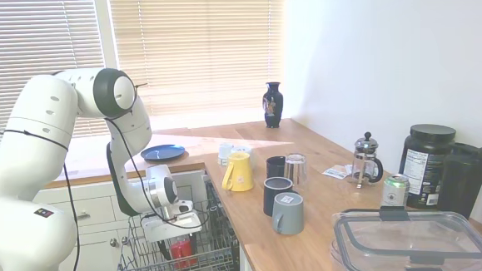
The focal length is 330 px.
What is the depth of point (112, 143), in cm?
86.4
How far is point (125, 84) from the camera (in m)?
0.68
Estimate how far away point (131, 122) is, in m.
0.81
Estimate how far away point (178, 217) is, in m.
1.10
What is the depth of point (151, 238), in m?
1.12
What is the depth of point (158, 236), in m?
1.12
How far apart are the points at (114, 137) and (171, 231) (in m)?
0.41
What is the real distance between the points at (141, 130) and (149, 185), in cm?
20.8
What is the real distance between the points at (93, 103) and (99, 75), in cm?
5.9
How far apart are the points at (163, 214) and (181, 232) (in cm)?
9.5
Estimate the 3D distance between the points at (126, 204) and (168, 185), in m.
0.14
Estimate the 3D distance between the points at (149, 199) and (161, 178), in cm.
7.4
